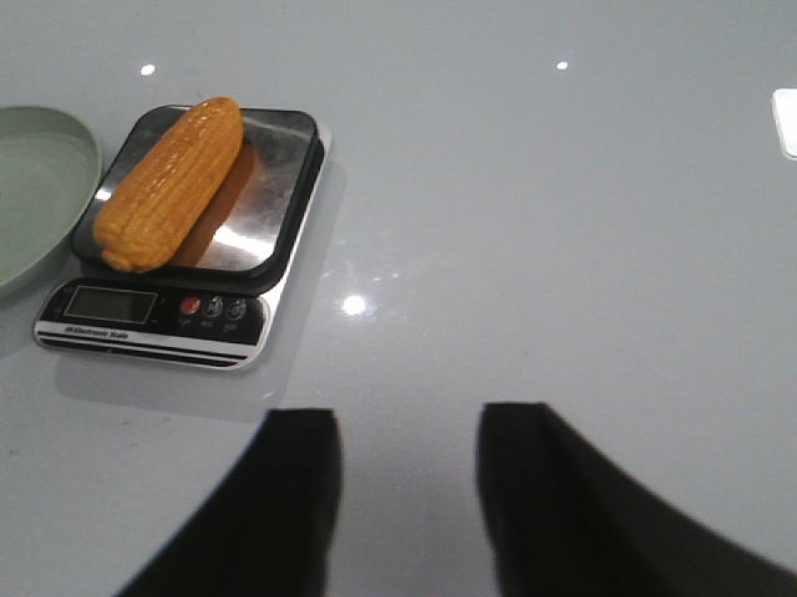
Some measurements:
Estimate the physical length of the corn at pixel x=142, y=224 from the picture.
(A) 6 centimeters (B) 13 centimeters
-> (B)
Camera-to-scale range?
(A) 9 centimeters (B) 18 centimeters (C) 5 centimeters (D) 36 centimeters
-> (D)
